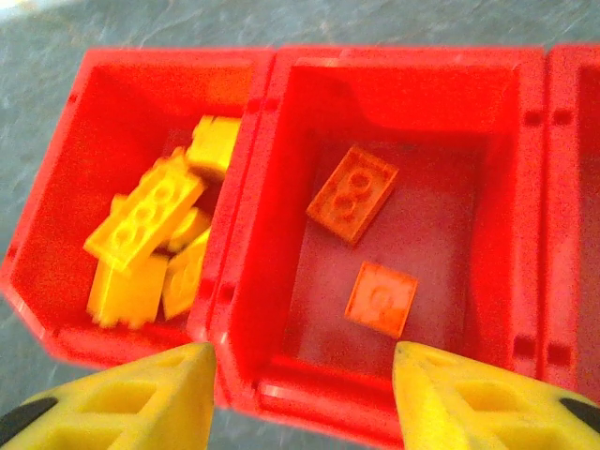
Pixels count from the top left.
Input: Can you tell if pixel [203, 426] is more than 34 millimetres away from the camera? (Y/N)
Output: Y
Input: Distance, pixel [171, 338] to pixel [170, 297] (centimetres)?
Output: 3
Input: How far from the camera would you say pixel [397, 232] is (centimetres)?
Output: 22
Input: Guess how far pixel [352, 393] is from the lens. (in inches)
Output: 7
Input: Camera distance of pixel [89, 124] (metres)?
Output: 0.21
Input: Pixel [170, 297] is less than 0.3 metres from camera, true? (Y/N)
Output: Y
